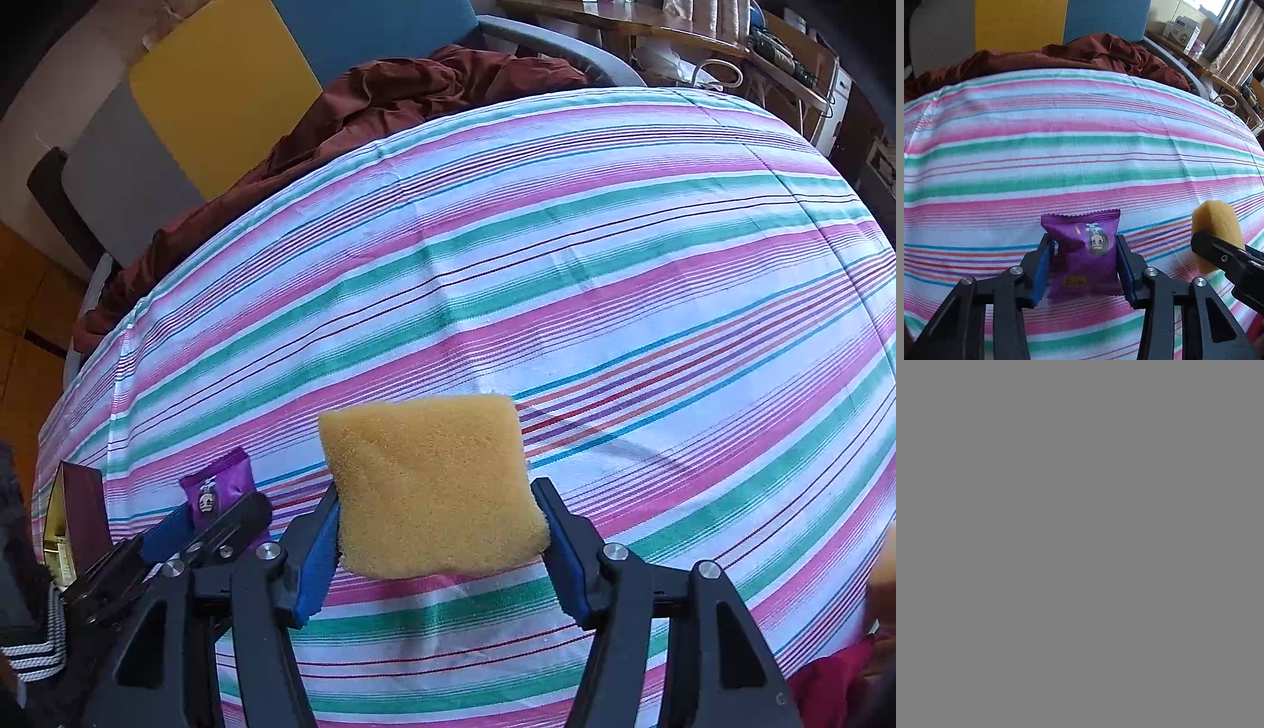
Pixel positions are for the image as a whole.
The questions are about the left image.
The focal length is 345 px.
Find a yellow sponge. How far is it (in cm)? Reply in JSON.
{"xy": [433, 484], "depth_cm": 8.8}
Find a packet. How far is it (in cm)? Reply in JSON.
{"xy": [219, 491], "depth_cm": 14.0}
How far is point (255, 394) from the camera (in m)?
0.186
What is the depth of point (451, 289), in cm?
17.4
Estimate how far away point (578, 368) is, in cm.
14.5
